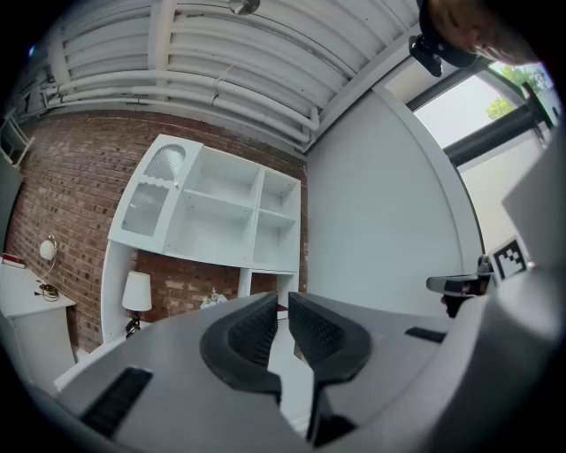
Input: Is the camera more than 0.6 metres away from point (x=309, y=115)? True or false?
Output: true
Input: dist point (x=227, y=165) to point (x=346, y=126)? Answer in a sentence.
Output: The Euclidean distance from point (x=227, y=165) to point (x=346, y=126) measures 1.21 metres.
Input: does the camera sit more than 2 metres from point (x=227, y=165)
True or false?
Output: false
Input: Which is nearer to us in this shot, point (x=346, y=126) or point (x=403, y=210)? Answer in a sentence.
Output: Of point (x=346, y=126) and point (x=403, y=210), nearest the camera position is point (x=403, y=210).
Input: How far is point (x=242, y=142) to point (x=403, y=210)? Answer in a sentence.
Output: A straight line from point (x=242, y=142) to point (x=403, y=210) would be 1.47 metres long.
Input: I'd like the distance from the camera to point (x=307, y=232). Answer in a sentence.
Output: Relative to the camera, point (x=307, y=232) sits at a depth of 1.28 metres.
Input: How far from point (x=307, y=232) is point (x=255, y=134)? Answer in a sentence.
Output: The segment joining point (x=255, y=134) and point (x=307, y=232) has a length of 1.20 metres.
